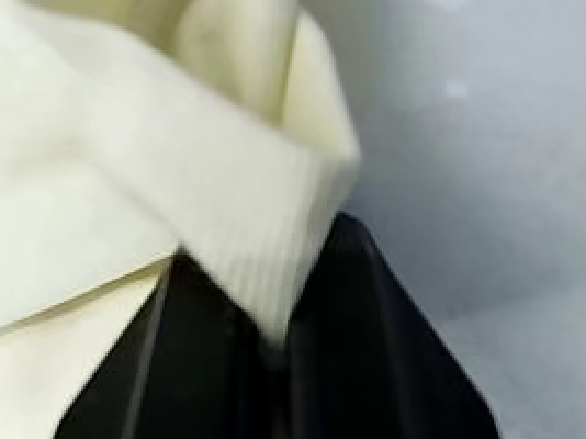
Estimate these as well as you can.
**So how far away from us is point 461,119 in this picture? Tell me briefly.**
Point 461,119 lies at roughly 8.4 cm from the camera.

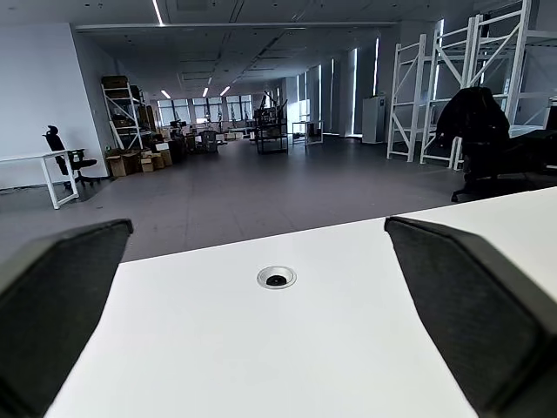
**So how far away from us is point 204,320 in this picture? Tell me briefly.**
Point 204,320 lies at roughly 34.4 cm from the camera.

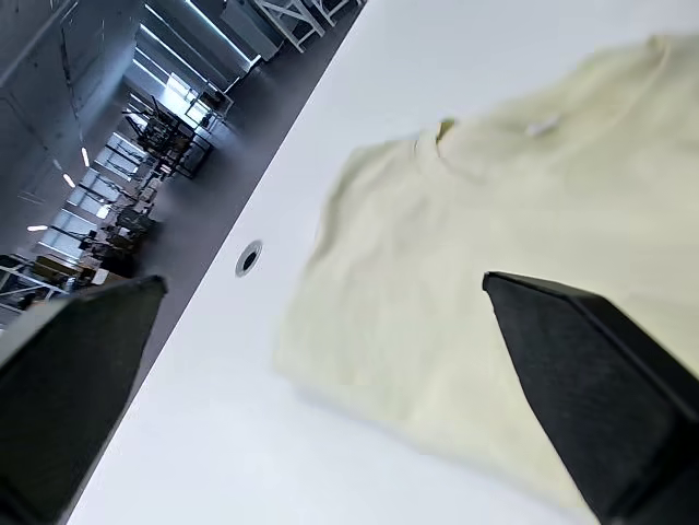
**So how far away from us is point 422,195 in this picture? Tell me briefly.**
Point 422,195 lies at roughly 29.5 cm from the camera.

